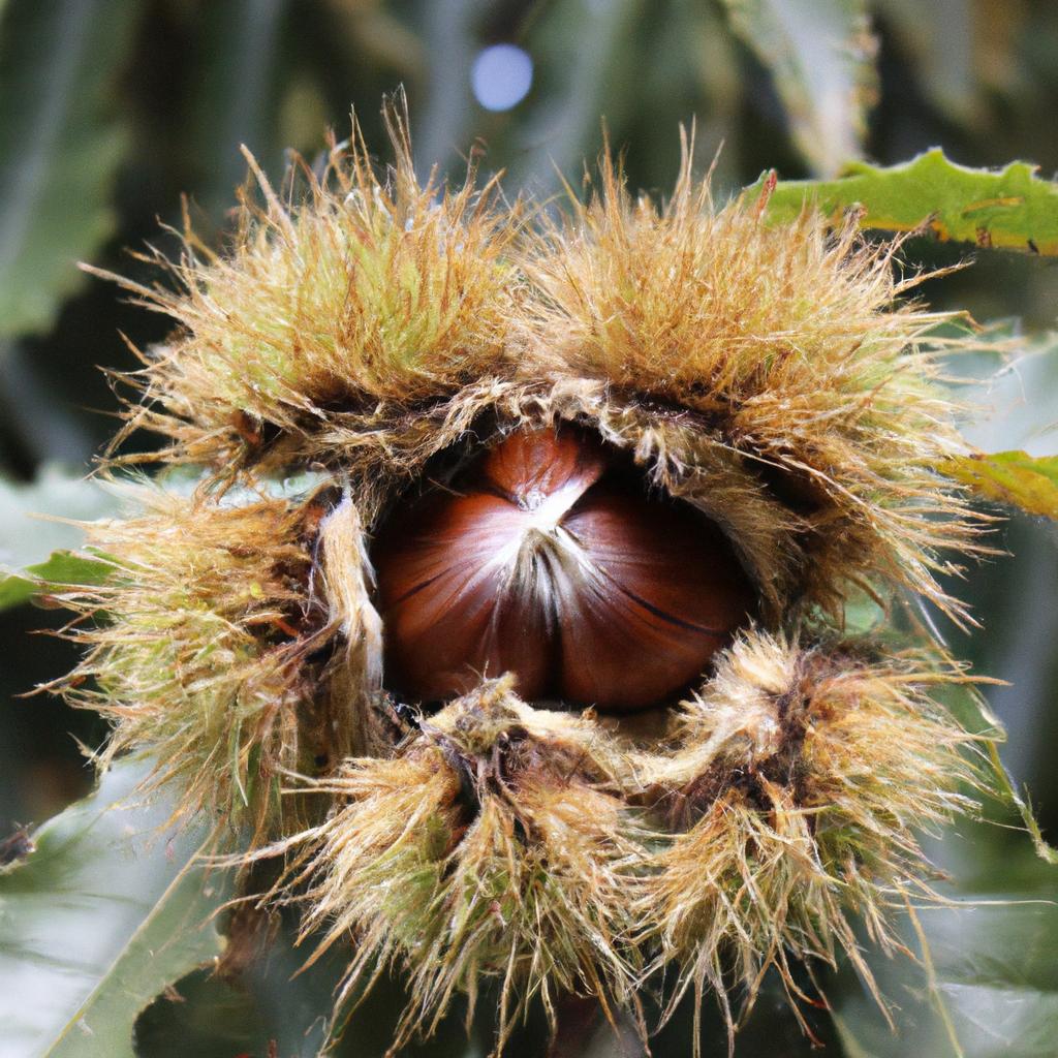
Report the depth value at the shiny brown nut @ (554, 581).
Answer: approx. 11.9 centimeters
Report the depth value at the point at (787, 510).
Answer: approx. 12.1 centimeters
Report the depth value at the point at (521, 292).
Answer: approx. 12.5 centimeters
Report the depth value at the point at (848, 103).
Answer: approx. 15.8 centimeters
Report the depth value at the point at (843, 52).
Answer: approx. 16.0 centimeters
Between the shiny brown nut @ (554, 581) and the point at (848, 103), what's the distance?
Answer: approx. 6.9 centimeters
